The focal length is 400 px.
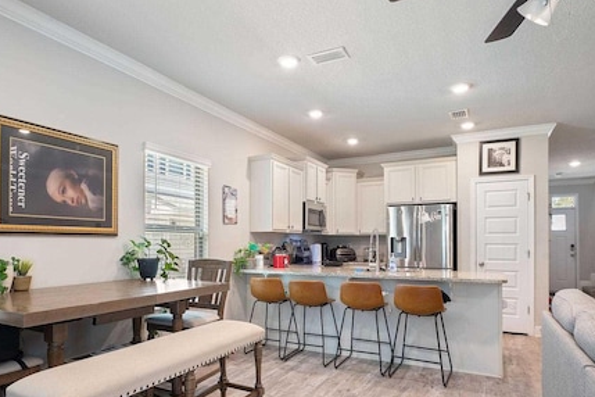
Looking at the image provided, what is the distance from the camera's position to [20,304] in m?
1.85

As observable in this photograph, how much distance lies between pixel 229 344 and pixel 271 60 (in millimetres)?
2370

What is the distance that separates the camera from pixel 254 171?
17.0ft

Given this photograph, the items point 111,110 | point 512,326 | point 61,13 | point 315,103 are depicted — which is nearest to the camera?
point 61,13

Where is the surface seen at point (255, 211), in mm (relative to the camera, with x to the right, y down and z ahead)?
(-558, 190, 5124)

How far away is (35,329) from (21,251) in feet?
2.41

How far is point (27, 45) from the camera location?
2.69 m

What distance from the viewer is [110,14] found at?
9.08ft

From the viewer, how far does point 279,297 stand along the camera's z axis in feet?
13.3

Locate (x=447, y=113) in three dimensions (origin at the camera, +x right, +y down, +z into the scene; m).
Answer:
(1.76, -0.98, 4.99)

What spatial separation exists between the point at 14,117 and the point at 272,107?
2699 millimetres

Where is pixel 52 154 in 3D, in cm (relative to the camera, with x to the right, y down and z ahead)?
(-177, -31, 275)

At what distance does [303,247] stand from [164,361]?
471 centimetres

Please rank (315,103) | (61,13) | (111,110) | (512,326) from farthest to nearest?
(512,326) > (315,103) > (111,110) > (61,13)

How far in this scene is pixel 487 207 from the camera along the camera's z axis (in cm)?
574

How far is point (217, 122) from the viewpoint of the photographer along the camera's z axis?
15.2 feet

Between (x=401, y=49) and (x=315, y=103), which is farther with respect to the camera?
(x=315, y=103)

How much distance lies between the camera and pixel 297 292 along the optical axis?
396cm

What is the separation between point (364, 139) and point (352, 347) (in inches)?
126

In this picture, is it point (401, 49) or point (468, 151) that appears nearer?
point (401, 49)

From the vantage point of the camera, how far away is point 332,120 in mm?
5210

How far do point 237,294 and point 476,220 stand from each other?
3.51m

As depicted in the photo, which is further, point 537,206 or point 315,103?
point 537,206
